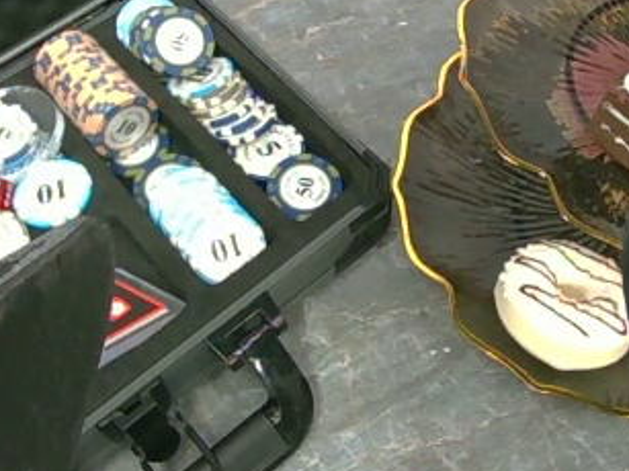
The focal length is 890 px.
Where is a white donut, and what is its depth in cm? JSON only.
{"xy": [556, 287], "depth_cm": 41.9}
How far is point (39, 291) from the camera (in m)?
0.115
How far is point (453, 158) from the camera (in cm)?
47.6
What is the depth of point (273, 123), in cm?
48.6
